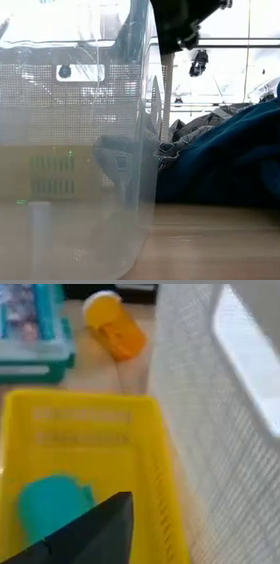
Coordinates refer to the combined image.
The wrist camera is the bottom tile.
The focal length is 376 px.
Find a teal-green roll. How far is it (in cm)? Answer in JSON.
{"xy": [53, 506], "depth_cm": 24.0}
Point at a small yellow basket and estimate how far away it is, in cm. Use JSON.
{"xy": [135, 456], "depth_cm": 32.5}
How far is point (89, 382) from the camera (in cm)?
38.3
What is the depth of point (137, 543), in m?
0.286
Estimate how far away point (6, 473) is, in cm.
24.2
